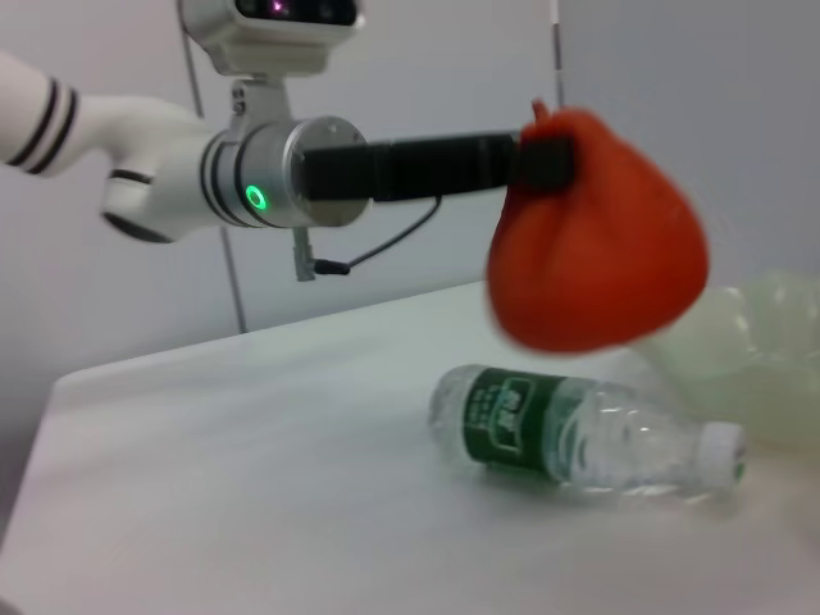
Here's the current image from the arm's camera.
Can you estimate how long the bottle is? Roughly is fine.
18 centimetres or so.
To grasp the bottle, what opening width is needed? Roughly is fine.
6 centimetres, roughly.
